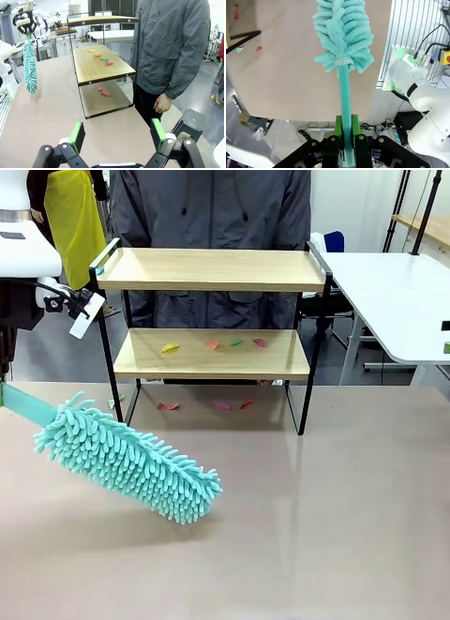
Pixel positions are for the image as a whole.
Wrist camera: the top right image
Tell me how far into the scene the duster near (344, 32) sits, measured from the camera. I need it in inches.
Around 4.4 in
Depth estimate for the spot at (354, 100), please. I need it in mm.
Around 499 mm
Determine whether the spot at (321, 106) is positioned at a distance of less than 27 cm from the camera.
No
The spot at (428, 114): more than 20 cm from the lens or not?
Yes
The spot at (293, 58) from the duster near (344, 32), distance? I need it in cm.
Around 31.4 cm
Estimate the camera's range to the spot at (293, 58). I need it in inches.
Around 15.1 in
